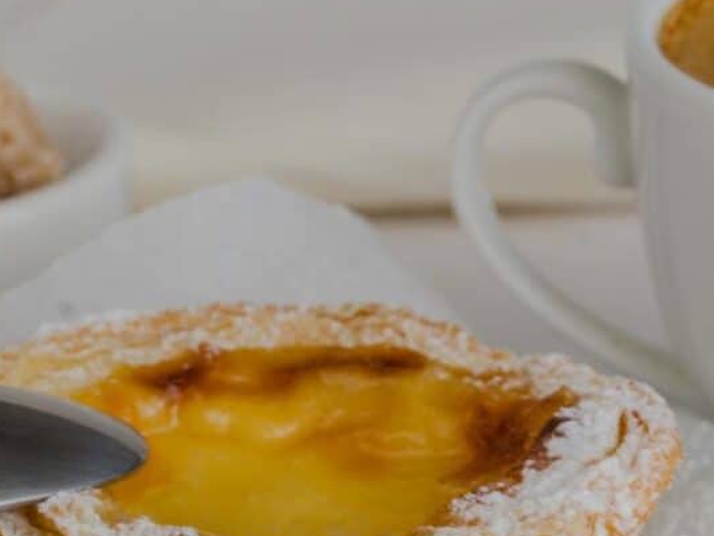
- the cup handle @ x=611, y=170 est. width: 2.0 cm
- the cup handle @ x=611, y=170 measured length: 4.3 cm
